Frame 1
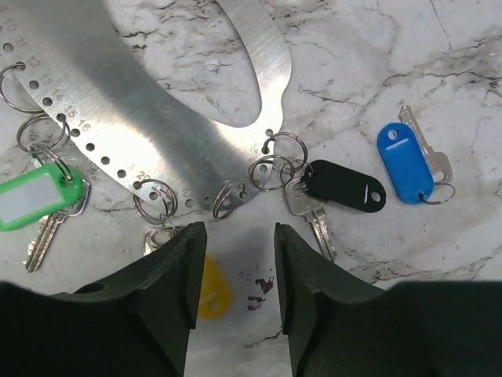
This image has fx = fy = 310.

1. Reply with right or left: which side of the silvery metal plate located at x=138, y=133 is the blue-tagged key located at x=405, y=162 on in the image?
right
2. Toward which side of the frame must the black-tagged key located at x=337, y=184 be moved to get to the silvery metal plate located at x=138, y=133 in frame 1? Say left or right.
left
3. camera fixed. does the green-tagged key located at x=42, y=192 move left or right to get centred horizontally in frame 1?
right
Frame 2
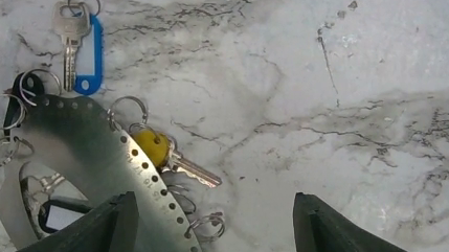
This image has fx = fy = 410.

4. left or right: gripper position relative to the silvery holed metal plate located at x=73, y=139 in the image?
right
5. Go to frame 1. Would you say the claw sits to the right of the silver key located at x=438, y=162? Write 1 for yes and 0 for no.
0
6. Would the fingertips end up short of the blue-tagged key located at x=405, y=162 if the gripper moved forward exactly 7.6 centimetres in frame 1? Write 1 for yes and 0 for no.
0
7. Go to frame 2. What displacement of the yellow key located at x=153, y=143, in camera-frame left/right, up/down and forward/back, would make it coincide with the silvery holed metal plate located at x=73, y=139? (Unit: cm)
left: 5.0 centimetres, up: 0.3 centimetres and forward: 0.5 centimetres
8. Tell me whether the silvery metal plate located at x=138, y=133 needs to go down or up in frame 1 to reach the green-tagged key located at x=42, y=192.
down
